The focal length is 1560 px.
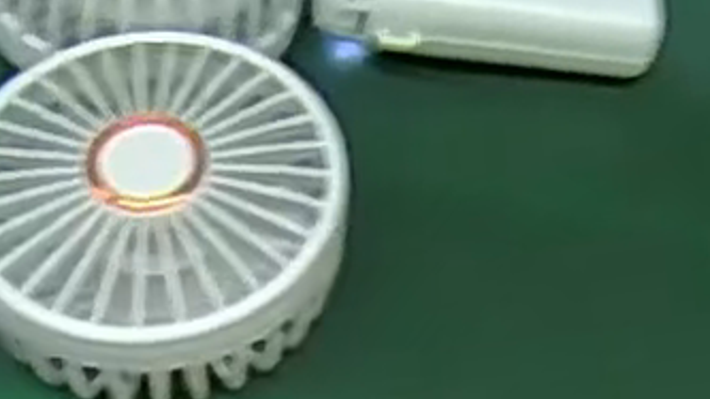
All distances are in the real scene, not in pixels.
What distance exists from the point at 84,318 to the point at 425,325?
94 mm

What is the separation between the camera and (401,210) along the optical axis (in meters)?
0.406

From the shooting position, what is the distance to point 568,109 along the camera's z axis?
434mm

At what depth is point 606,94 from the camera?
43.7 cm

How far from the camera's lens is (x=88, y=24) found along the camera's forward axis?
1.273ft

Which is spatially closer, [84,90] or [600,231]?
[84,90]

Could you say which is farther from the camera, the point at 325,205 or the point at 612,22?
the point at 612,22

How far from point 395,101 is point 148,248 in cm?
10.9

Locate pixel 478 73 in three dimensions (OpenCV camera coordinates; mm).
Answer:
(35, -35, 437)

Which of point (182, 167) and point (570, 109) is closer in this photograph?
point (182, 167)

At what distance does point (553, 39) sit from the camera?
16.64 inches

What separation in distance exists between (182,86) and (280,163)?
0.107 ft

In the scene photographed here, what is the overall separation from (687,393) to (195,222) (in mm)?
133

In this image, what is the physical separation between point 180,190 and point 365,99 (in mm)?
92

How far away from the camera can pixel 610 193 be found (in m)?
0.420

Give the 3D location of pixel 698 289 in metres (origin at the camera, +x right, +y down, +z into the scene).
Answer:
(0.089, 0.023, 0.407)

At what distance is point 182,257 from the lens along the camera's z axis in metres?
0.340

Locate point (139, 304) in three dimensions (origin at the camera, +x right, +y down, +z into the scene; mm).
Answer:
(-46, 22, 333)

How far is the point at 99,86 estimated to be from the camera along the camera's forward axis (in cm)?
37.0

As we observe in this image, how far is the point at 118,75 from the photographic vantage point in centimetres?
37.1
